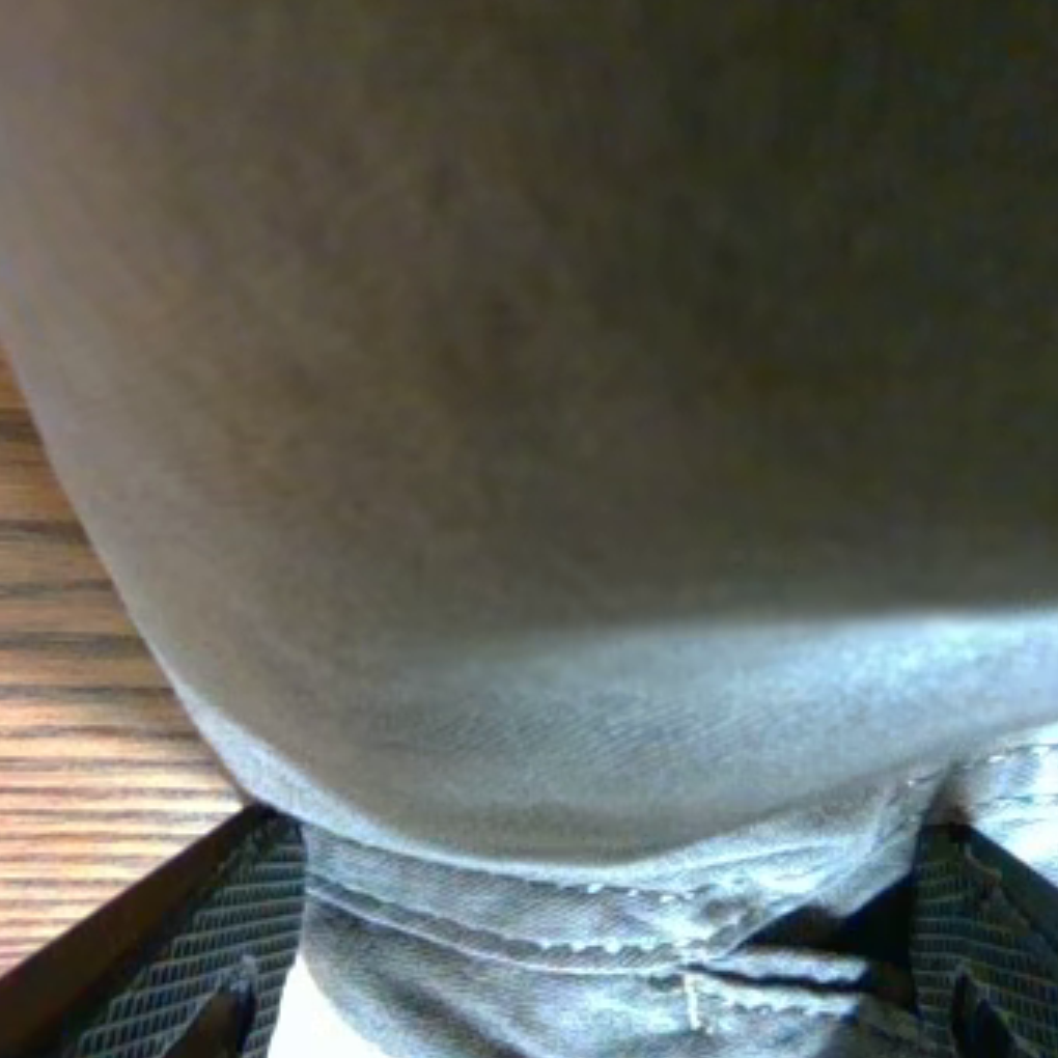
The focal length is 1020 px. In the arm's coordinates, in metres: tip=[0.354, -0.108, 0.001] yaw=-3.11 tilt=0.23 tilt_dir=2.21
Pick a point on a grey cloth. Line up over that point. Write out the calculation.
Grey cloth: pixel (745, 356)
Where the gripper would land: (603, 860)
Error right in the picture ~ 0.009 m
Error up in the picture ~ 0.054 m
Picture right, in the arm's axes = (cos(yaw), sin(yaw)) = (cos(-3.11), sin(-3.11)) = (-1.000, -0.032)
Picture up, in the arm's axes = (-sin(yaw), cos(yaw)) = (0.032, -1.000)
Move = error right * picture right + error up * picture up = 0.009 * (-1.000, -0.032) + 0.054 * (0.032, -1.000) = (-0.007, -0.054) m
Target = tip + move = (0.354, -0.108) + (-0.007, -0.054) = (0.347, -0.162) m
Distance to move = sqrt((-0.007)**2 + (-0.054)**2) = 0.054 m
Lined up before the move (within 0.02 m)? 0.054 >= 0.02, so no
